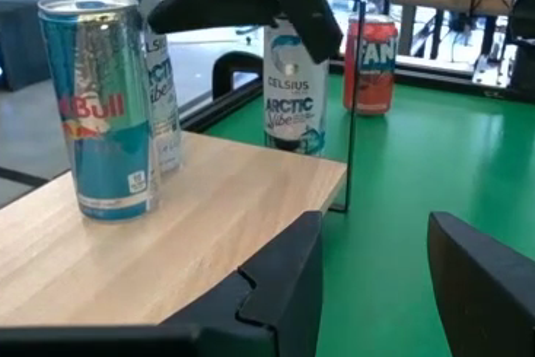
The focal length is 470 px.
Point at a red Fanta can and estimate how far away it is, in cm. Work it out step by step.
Position in the image: (381, 35)
Edge pixels: (367, 114), (374, 14)
Apparent size = sqrt((374 - 367)**2 + (114 - 14)**2) = 100 px
Real size ~ 13.3 cm
Distance from the camera = focal length * real size / apparent size = 470 * 13.3 / 100 = 62.5 cm
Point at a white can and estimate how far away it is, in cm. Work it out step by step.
Position in the image: (293, 75)
Edge pixels: (264, 87), (325, 87)
Apparent size = 325 - 264 = 61 px
Real size ~ 5.5 cm
Distance from the camera = focal length * real size / apparent size = 470 * 5.5 / 61 = 42.4 cm
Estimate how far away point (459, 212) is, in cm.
44.3
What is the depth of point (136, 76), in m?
0.289
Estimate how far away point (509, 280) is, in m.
0.071
